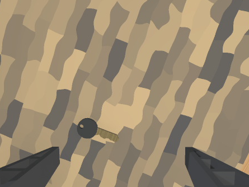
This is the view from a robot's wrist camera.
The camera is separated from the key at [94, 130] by 22 cm.
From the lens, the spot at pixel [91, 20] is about 21 cm away.
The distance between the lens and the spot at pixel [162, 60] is 21 cm.
